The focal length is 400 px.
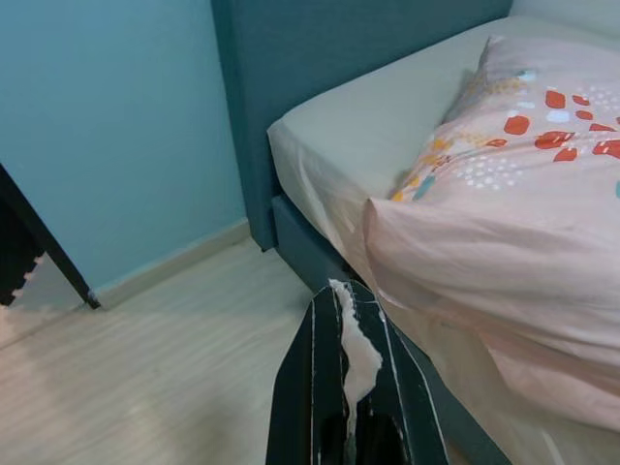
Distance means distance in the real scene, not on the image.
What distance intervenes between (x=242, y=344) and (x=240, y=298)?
0.127 m

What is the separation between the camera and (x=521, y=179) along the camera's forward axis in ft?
1.332

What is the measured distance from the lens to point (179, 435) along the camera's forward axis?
0.802 metres

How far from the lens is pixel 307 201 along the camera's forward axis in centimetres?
76.4

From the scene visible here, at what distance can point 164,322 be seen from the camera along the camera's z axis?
96.1 centimetres

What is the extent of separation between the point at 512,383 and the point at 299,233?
1.710 ft

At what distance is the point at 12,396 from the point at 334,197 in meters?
0.828

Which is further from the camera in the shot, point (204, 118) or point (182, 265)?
point (182, 265)

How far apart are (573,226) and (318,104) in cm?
56.7

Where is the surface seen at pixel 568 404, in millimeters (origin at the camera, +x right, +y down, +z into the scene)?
(270, 183, 418)

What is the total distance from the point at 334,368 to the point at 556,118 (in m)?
0.503

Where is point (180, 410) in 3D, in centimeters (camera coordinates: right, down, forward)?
(-28.4, 37.8, 83.0)

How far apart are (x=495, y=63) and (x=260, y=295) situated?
72.0 centimetres

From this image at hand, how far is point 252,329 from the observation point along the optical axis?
94.2 cm

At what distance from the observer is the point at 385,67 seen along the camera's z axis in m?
0.903

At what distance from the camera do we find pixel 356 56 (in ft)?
2.802

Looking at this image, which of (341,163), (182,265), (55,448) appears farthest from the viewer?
(182,265)

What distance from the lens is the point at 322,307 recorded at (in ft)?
0.306

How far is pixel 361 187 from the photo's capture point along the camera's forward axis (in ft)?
2.095

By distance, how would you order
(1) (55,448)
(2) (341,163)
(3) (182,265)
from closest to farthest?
(2) (341,163), (1) (55,448), (3) (182,265)

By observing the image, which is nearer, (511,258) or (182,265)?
(511,258)

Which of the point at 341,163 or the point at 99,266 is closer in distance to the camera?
the point at 341,163

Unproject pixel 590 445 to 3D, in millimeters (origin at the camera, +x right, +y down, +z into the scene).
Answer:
(307, 237, 438)
